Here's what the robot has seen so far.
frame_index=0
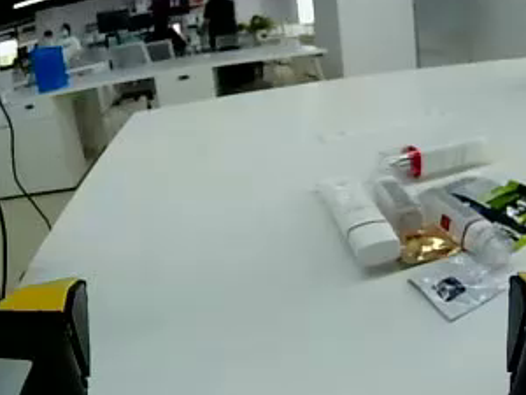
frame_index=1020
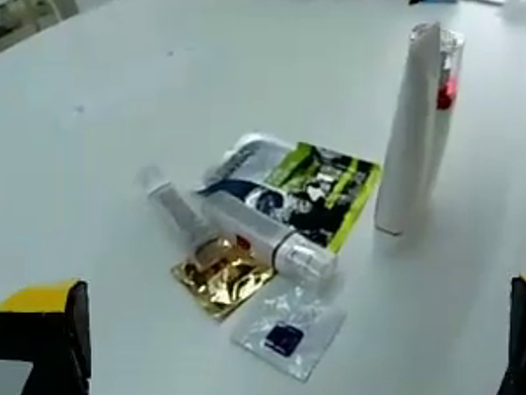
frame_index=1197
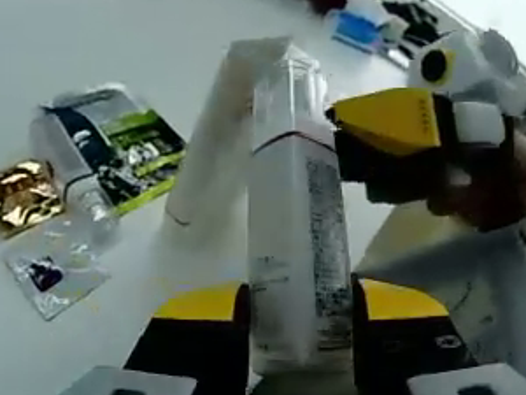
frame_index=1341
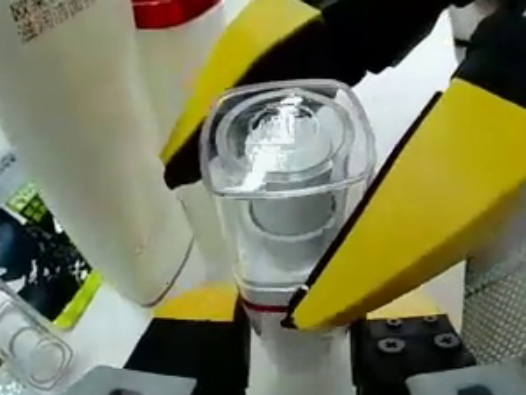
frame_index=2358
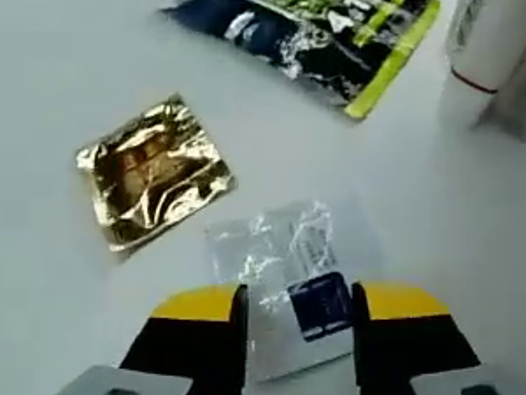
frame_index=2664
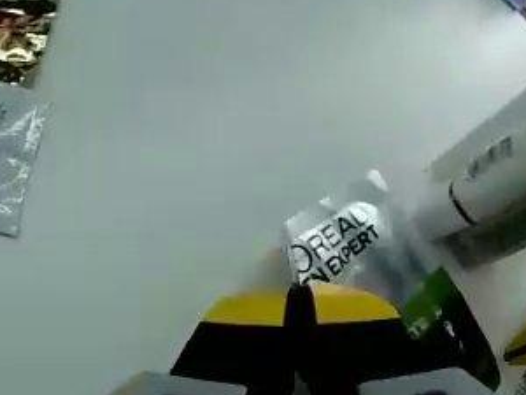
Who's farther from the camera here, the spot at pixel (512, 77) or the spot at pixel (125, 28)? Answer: spot at pixel (512, 77)
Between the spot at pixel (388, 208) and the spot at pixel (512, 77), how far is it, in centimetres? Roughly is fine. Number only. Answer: 36
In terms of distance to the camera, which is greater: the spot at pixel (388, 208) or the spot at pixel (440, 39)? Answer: spot at pixel (440, 39)
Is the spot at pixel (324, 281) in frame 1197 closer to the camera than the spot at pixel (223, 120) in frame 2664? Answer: Yep
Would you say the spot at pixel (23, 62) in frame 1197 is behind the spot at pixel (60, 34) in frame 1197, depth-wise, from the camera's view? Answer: Nope
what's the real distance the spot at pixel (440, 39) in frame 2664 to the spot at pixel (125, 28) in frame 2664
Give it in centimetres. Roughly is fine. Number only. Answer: 31
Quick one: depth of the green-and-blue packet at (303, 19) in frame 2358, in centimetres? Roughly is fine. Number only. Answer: 20
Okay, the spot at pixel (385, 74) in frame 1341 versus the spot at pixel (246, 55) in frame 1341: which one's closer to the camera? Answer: spot at pixel (246, 55) in frame 1341
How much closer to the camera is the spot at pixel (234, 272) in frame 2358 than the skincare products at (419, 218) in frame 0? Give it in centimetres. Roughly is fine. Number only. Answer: 20
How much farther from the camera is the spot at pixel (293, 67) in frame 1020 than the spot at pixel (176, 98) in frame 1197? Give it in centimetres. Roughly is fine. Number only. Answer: 11
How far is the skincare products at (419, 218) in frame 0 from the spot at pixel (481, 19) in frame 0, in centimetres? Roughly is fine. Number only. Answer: 302
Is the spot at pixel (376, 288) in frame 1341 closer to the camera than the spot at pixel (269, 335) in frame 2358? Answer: Yep
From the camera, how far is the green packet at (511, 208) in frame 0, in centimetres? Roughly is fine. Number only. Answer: 34
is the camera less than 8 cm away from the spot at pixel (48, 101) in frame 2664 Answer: Nope
